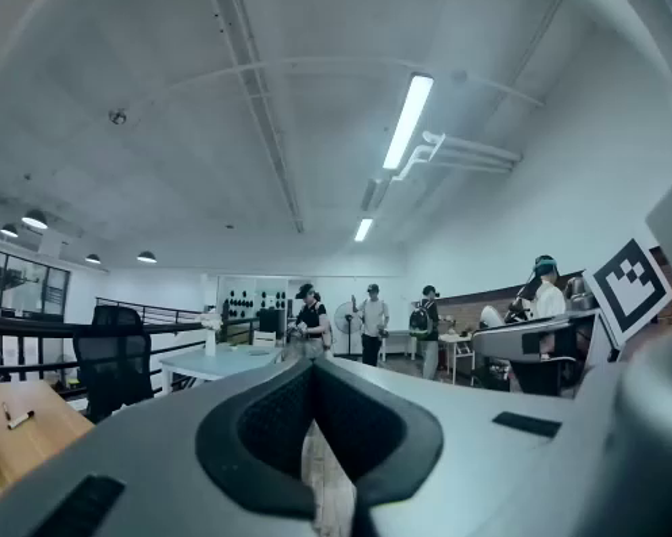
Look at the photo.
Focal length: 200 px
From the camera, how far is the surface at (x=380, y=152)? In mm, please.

About 2791 mm.

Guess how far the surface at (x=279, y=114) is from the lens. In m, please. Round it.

Somewhere near 2.01 m.

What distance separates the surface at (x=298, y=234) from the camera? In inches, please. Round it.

I'd estimate 230 in.

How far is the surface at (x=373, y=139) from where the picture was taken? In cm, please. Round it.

255 cm.

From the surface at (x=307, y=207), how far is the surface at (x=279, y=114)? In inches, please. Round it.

approx 98 in

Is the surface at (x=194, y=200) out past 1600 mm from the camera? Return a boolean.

true

